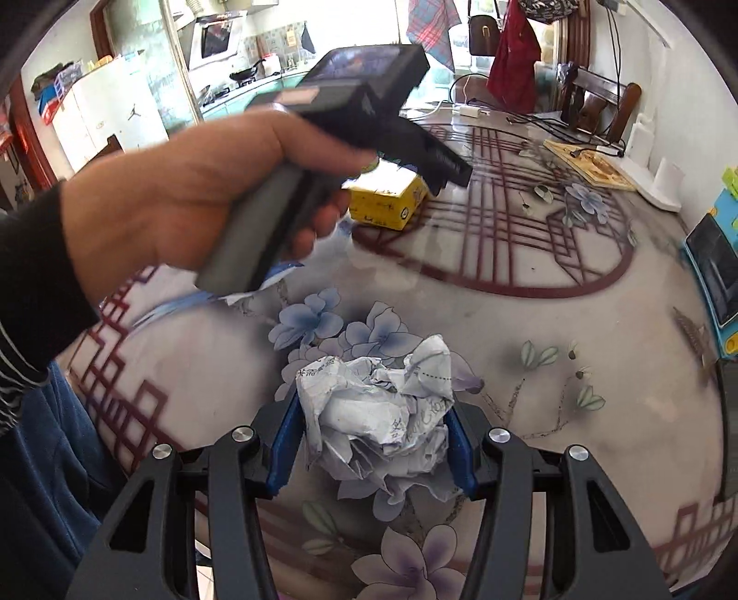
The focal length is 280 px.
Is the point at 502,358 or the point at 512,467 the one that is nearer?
the point at 512,467

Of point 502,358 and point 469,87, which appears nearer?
point 502,358

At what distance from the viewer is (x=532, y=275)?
0.702ft

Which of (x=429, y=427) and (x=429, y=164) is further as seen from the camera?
(x=429, y=164)

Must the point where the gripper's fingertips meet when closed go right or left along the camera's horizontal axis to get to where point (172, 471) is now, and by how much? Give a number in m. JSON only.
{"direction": "left", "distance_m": 0.055}

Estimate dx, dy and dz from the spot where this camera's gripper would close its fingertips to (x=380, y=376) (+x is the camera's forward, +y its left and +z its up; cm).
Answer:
(-2.3, -0.3, 1.2)

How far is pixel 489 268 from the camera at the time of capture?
224 mm

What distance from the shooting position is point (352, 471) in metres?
0.095

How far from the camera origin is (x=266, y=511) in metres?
0.133

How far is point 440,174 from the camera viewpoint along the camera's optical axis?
0.193m

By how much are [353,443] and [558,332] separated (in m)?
0.175

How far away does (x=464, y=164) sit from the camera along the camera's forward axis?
0.186 m

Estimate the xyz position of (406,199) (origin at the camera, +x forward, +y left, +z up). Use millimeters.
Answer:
(238, -32, 99)

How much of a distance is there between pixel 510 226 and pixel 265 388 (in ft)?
0.871

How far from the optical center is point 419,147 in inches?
6.29

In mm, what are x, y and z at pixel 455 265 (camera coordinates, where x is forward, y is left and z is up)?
(229, -72, 38)

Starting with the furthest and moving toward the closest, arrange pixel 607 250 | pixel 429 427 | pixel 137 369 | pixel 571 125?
pixel 571 125
pixel 607 250
pixel 137 369
pixel 429 427

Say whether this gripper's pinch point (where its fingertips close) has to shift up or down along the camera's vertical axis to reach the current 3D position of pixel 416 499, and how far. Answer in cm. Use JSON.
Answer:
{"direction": "down", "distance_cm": 6.9}

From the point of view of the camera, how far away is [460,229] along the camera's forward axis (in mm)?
256

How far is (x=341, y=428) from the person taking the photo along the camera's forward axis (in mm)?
92

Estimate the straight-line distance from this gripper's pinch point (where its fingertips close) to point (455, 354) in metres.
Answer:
0.078

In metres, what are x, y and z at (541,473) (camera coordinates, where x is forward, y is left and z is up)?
(0.061, -0.049, -0.047)

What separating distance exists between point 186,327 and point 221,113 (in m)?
2.265

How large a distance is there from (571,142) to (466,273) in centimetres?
51.7

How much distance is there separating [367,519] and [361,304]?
0.492 ft

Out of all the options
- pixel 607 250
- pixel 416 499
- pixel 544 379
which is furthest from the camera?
pixel 607 250

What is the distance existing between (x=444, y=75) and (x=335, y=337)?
4.018 feet
